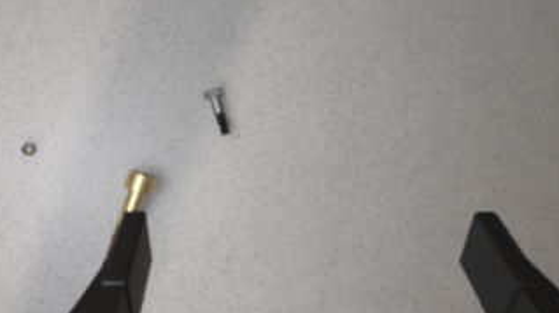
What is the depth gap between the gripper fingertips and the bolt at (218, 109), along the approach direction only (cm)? For the fingertips to be even with the bolt at (218, 109), the arm must advance 27.8 cm.
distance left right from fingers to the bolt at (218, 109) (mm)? The horizontal offset in the image from the tool tip to the bolt at (218, 109) is 36 mm to the left.
